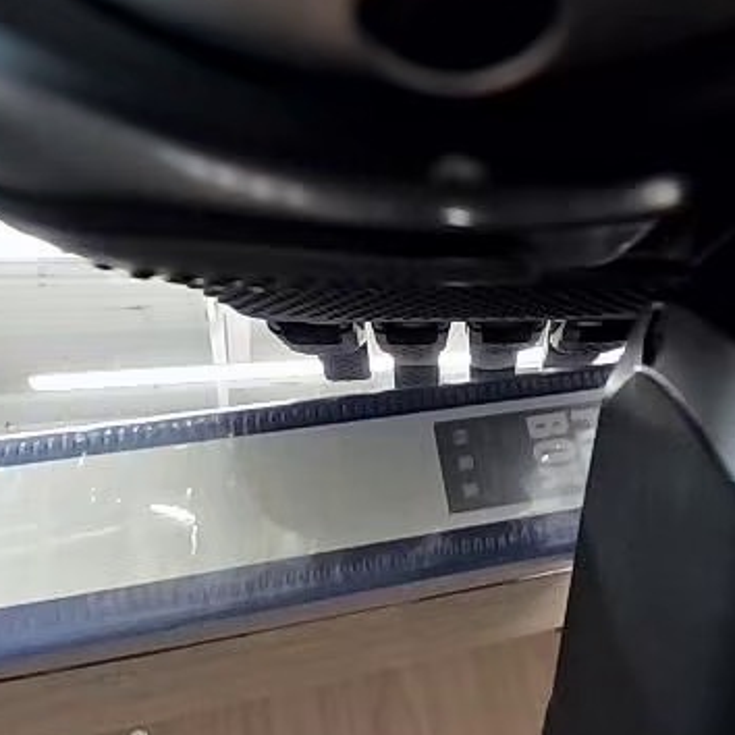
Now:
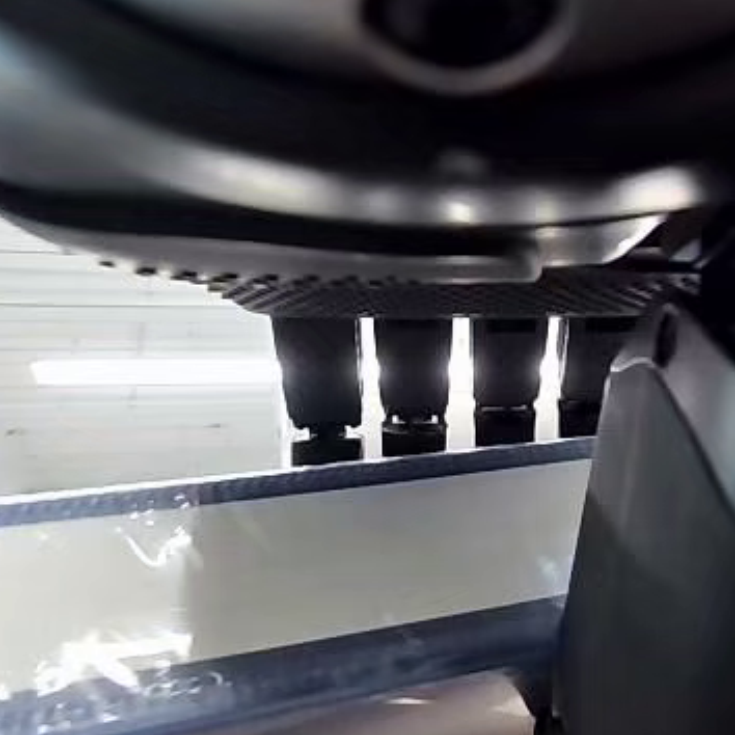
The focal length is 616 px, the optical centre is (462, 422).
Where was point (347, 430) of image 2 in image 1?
hidden
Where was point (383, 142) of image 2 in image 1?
on the gripper
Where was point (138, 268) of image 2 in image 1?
on the gripper
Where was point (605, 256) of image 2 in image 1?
on the gripper
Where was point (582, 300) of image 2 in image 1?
on the gripper
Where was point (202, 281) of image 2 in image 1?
on the gripper
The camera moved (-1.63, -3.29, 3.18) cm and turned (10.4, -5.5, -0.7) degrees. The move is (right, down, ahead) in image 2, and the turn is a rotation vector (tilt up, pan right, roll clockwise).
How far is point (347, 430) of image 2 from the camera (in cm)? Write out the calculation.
Same point in image 1: hidden, so can't triangulate
Depth ≈ 11.7 cm
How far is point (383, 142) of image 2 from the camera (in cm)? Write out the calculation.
Same point in image 1: it moves with the camera, so can't triangulate
Depth ≈ 4.6 cm
